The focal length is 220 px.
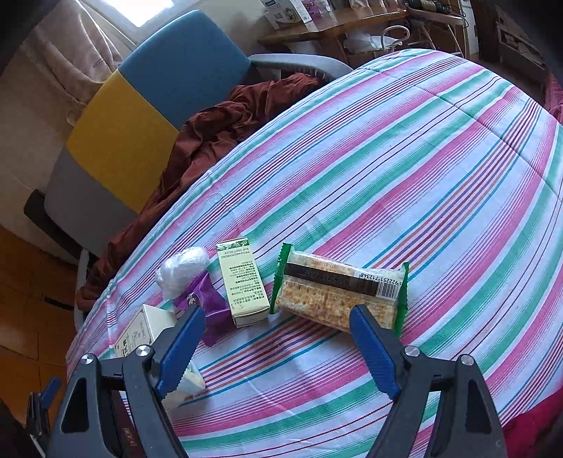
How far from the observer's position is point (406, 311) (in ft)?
0.404

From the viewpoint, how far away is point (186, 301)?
7.77 inches

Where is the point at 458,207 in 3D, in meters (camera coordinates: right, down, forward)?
(0.160, -0.034, 0.139)

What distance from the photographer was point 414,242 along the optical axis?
152 millimetres

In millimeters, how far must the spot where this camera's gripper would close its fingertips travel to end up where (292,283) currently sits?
42

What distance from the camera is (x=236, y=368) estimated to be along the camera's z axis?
0.180m

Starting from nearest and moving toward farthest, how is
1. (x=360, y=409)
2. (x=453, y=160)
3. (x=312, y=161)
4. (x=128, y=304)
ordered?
(x=360, y=409) < (x=453, y=160) < (x=312, y=161) < (x=128, y=304)

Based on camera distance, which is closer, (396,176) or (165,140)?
(396,176)

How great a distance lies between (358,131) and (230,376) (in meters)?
0.301

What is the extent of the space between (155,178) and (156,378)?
0.868 metres

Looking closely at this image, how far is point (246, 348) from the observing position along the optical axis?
18.4 cm

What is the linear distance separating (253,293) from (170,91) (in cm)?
78.2

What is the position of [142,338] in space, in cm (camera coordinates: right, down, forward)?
(-14.3, 9.8, 18.4)

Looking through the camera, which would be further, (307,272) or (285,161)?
(285,161)

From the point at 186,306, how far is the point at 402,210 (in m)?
0.220

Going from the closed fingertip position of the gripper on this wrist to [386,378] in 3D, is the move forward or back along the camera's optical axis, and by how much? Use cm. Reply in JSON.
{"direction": "back", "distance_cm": 6.7}

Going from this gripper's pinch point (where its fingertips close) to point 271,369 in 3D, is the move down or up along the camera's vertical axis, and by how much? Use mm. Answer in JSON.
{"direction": "down", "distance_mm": 69}

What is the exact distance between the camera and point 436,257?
139 mm

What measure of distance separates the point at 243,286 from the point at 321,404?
11.7 centimetres

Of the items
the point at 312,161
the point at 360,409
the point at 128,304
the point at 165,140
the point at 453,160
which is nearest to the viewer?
the point at 360,409

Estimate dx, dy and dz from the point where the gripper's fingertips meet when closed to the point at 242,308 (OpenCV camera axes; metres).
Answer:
(-0.028, 0.011, 0.032)

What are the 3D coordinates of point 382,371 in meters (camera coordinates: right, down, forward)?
(0.041, 0.049, 0.067)

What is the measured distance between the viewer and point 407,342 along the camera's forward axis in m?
0.126

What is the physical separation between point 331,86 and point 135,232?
1.467 ft

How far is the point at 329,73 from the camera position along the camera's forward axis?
34.9 centimetres

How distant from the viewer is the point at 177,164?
1.378ft
